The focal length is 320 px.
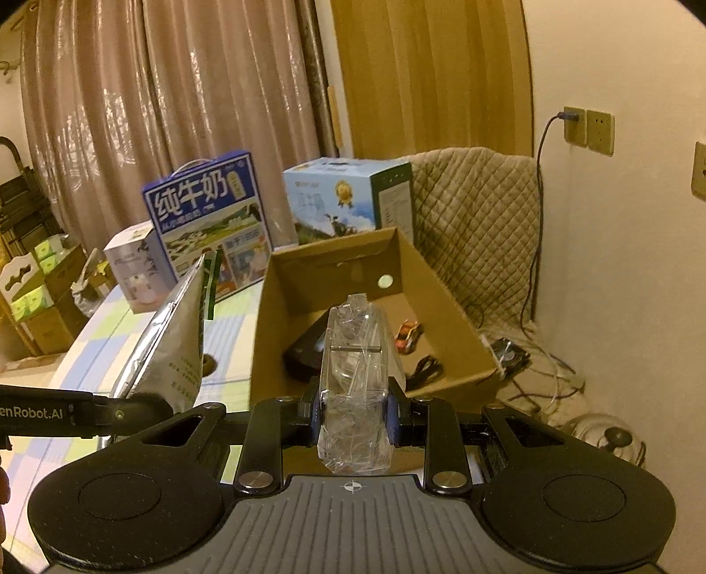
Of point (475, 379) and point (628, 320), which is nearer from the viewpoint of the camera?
point (475, 379)

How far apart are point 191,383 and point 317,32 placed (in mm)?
1597

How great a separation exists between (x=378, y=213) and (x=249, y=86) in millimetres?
1231

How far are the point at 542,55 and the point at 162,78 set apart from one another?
1605 mm

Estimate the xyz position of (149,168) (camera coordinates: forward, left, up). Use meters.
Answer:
(1.430, 1.090, 0.743)

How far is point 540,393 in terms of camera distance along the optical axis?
73.1cm

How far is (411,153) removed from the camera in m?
0.752

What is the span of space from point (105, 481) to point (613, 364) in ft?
2.827

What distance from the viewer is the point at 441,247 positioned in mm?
810

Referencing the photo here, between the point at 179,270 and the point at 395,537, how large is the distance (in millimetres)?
659

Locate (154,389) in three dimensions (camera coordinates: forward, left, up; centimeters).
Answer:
(15.9, 11.1, -4.7)

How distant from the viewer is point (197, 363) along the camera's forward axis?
192mm

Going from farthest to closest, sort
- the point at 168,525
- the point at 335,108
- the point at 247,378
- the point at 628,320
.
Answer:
the point at 335,108, the point at 628,320, the point at 247,378, the point at 168,525

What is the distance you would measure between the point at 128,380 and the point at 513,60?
0.989 metres

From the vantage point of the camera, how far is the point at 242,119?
1.386 metres

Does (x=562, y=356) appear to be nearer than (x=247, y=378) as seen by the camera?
No

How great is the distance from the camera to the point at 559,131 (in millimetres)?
616

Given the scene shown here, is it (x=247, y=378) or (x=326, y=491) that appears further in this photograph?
(x=247, y=378)

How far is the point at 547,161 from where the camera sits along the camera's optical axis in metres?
0.710

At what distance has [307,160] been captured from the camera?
1.455m

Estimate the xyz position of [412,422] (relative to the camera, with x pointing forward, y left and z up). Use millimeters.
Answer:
(94, -18, -35)

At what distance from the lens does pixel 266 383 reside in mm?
332

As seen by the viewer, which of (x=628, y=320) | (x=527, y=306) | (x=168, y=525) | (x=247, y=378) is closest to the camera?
(x=168, y=525)
